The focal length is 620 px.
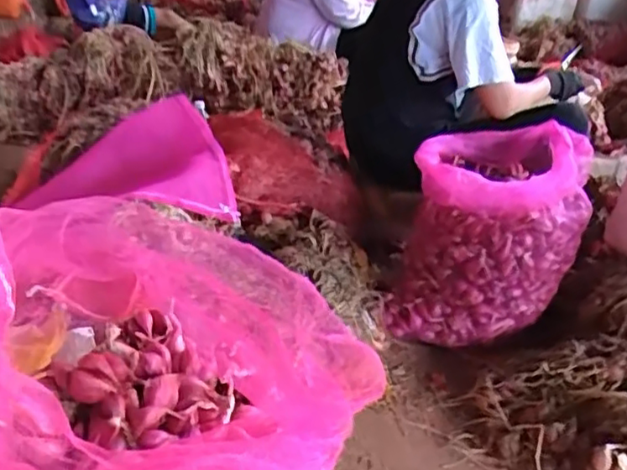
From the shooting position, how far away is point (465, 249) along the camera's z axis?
4.004ft

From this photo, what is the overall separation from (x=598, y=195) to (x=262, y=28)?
165.1cm

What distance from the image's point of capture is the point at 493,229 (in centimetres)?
119.2

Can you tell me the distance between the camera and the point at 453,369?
131.4 centimetres

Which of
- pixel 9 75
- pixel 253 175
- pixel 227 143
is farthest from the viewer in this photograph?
pixel 9 75

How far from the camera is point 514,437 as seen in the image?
1085 millimetres

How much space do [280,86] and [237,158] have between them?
2.109 feet

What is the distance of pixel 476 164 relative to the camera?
1394 mm

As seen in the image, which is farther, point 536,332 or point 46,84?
point 46,84

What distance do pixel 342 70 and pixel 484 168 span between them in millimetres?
901

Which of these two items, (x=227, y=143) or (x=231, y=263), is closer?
(x=231, y=263)

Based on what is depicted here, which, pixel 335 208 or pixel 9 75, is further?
pixel 9 75

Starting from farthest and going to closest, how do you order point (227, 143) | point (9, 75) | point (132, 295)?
point (9, 75)
point (227, 143)
point (132, 295)

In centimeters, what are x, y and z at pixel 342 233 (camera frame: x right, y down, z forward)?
(6.7, -0.3, 144.1)

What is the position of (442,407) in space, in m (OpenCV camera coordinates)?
(0.243, 0.325, 1.187)

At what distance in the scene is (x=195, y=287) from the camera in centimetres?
118.6

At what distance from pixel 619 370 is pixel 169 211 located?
0.88 meters

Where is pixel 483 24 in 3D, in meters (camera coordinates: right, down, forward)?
(0.365, -0.454, 1.363)

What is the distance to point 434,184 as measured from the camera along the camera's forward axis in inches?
49.41

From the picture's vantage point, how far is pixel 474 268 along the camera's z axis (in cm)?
122.2

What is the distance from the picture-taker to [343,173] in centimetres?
153.0

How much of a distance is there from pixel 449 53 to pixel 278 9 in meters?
0.96

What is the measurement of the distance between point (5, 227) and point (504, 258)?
922mm
